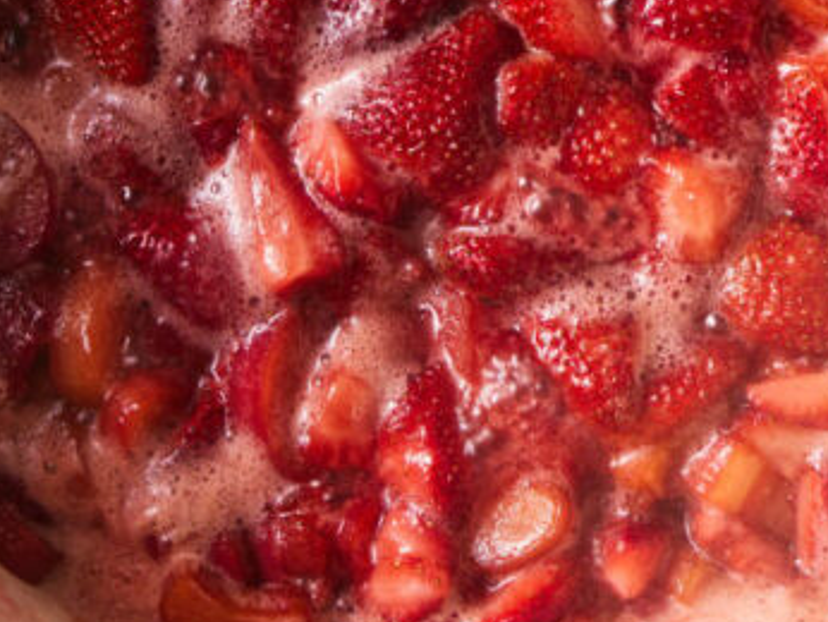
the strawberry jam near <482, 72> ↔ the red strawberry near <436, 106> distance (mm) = 10
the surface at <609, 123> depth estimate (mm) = 489
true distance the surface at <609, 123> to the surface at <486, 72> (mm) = 22
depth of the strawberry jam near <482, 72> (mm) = 489
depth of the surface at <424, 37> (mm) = 491
